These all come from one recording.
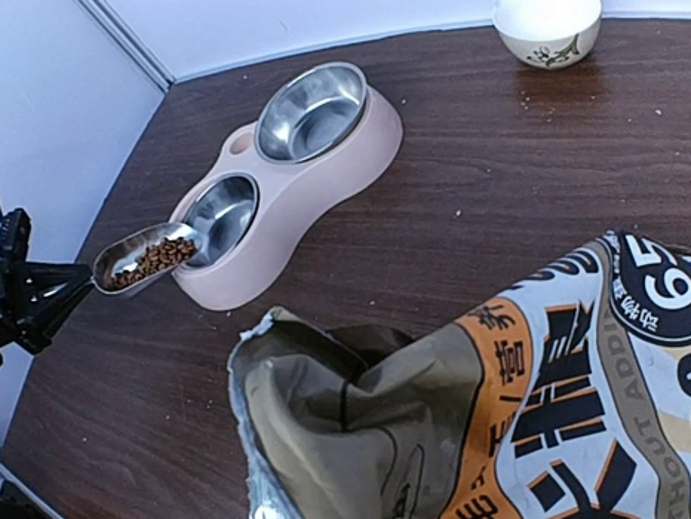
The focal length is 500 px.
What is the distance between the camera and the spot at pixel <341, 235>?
19.6 inches

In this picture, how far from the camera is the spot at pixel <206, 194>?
21.7 inches

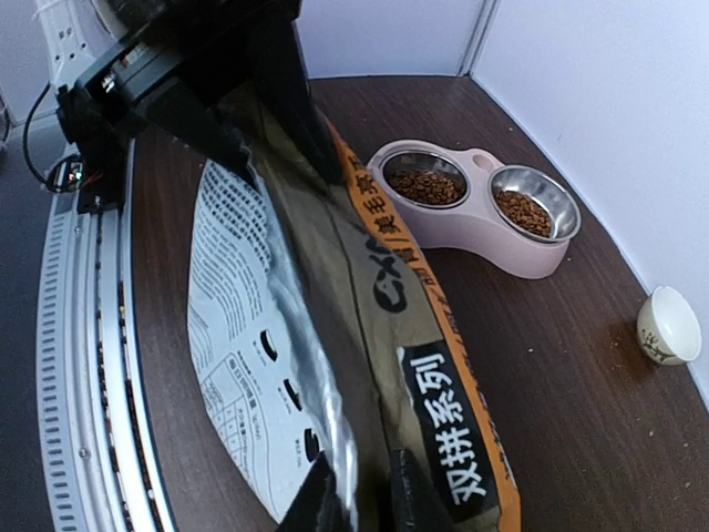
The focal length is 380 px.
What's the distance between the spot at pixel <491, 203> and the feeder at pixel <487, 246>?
2.2 inches

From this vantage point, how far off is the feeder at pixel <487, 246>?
18.0 inches

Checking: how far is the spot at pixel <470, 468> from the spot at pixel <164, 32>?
7.3 inches

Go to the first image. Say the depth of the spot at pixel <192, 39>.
30.8 inches

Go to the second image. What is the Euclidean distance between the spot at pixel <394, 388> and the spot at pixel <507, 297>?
15.0 inches

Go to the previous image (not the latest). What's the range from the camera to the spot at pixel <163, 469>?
17.7 inches

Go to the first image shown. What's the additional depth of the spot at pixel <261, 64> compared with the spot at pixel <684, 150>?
14.6 inches

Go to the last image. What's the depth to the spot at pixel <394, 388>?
4.1 inches

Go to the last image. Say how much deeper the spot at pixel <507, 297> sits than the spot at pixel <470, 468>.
13.4 inches

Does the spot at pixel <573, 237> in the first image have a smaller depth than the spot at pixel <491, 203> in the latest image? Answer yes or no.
yes

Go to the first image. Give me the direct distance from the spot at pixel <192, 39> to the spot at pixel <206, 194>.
15.6 inches

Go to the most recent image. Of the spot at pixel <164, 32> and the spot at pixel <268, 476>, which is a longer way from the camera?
the spot at pixel <268, 476>

